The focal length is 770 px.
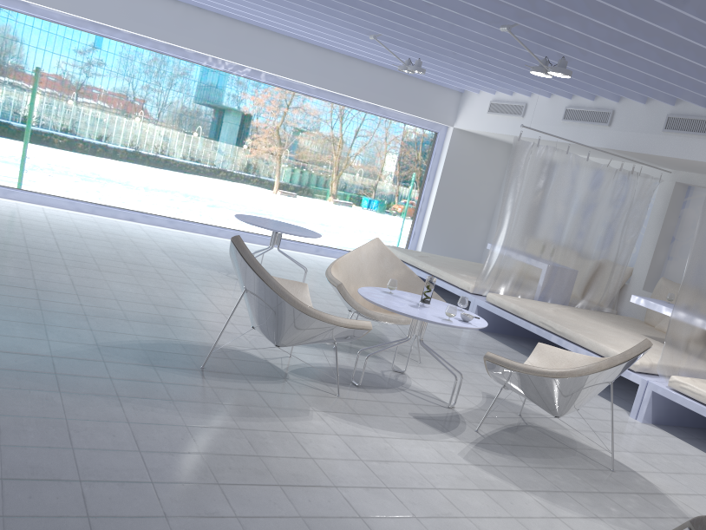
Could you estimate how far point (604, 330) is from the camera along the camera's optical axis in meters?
6.61

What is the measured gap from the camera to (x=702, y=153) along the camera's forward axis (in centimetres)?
653

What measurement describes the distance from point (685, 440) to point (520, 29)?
3.14 metres

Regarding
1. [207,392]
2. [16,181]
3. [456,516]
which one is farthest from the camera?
[16,181]

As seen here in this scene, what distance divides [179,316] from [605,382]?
109 inches

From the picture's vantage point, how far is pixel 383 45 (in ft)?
23.9

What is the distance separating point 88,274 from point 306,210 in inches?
231

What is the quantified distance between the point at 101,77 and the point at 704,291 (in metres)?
7.61

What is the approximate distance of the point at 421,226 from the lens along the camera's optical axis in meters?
10.4

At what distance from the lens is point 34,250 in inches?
239

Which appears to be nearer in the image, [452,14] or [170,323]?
[170,323]

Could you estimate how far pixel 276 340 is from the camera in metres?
4.20

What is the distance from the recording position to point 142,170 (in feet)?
33.7

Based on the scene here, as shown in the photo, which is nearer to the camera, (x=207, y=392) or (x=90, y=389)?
(x=90, y=389)

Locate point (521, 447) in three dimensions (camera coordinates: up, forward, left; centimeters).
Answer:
(-101, 422, -93)

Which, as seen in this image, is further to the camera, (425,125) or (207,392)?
(425,125)

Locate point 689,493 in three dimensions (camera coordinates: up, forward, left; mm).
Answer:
(-1244, 4144, -1833)

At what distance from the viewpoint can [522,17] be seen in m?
5.21

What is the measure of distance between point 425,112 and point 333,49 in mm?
1492

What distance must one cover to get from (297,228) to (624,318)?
3.45 m

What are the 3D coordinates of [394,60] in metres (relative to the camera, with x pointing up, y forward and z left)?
(2.31, 8.70, -0.47)

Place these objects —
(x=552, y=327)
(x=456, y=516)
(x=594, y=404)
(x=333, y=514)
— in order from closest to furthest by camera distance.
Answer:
(x=333, y=514) → (x=456, y=516) → (x=594, y=404) → (x=552, y=327)

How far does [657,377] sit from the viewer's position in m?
5.60
